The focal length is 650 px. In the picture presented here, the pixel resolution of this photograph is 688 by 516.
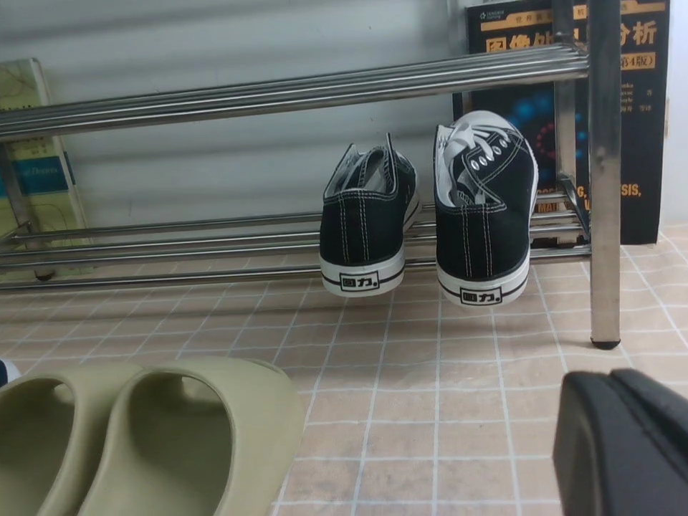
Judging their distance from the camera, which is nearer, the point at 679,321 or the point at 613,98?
the point at 613,98

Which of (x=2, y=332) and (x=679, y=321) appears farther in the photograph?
(x=2, y=332)

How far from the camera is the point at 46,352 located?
2.194ft

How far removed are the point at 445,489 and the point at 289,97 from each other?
0.321 m

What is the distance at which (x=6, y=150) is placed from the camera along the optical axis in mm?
811

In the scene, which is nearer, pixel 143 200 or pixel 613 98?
pixel 613 98

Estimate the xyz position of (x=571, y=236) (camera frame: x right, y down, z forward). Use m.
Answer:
(0.219, -0.021, 0.631)

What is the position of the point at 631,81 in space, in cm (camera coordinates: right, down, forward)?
(28.5, -17.5, 65.3)

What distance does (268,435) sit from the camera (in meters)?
0.417

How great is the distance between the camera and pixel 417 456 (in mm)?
436

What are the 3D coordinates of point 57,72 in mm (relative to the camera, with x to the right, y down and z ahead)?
(-354, -230, 803)

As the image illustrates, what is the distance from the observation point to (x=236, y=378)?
0.428 m

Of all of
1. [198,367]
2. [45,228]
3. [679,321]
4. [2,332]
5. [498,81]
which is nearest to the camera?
[198,367]

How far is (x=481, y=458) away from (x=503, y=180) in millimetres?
238

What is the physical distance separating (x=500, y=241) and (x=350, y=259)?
11.2 cm

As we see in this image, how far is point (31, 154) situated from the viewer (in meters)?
0.817

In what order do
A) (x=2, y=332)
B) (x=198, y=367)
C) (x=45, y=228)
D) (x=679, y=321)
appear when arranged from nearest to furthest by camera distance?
(x=198, y=367) < (x=679, y=321) < (x=2, y=332) < (x=45, y=228)

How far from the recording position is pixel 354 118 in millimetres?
784

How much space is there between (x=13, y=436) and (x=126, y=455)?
102 millimetres

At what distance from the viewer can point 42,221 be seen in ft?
2.796

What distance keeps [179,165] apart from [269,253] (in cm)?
22.9

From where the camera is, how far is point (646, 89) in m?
0.655

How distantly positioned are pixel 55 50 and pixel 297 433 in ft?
1.951
